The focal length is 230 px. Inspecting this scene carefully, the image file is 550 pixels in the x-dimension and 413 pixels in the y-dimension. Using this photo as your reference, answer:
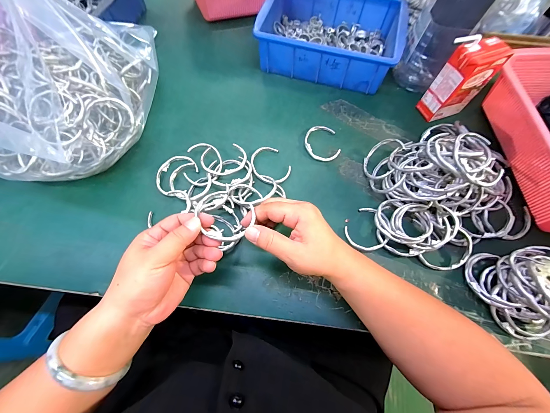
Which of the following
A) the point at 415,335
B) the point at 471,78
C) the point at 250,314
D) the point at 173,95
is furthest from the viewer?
the point at 173,95

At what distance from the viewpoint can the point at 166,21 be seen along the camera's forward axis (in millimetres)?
500

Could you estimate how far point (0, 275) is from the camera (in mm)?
297

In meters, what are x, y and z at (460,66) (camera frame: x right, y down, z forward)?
(0.258, -0.195, 0.327)

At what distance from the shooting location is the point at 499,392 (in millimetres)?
206

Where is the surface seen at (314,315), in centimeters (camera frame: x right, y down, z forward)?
(4.9, 13.4, 28.9)

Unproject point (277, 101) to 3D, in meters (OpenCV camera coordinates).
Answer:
(0.005, -0.191, 0.425)

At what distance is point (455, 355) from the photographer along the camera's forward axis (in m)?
0.217

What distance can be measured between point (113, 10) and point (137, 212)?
0.389 metres

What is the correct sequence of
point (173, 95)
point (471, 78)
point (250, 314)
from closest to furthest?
point (250, 314) < point (471, 78) < point (173, 95)

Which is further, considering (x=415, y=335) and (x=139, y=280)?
(x=415, y=335)

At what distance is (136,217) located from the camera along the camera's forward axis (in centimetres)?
33.4

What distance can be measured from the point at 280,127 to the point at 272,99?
0.220 feet

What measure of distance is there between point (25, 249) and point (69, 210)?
7.0cm

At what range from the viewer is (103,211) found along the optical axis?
33.6 cm

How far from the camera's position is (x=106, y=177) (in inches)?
14.11

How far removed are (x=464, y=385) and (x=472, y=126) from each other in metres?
0.390

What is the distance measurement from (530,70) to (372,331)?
1.570 feet

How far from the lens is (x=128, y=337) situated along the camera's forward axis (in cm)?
20.9

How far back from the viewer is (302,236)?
228 mm

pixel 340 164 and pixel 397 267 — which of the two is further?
pixel 340 164

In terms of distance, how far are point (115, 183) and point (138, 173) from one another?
3.5cm

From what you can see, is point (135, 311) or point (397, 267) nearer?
point (135, 311)
